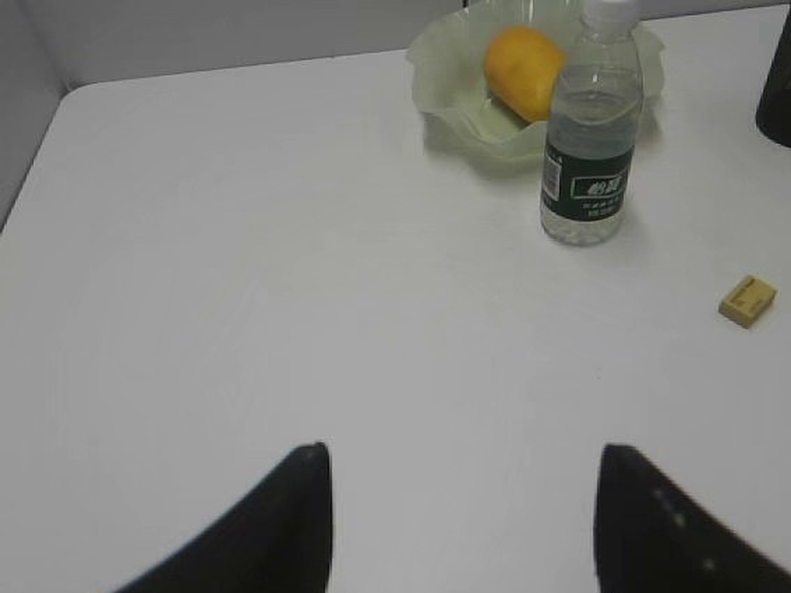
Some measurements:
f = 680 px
[request] Which edge of the photo, right or left, is the yellow eraser farther from?
[reply] Left
[request] Using column numbers that increase to the right, is the column of the bottle at 596,98 the bigger number compared with the yellow eraser?
[reply] No
[request] To bring the bottle at 596,98 and the gripper together by moving only the gripper, which way should it go in the camera view: right or left?
[reply] Right
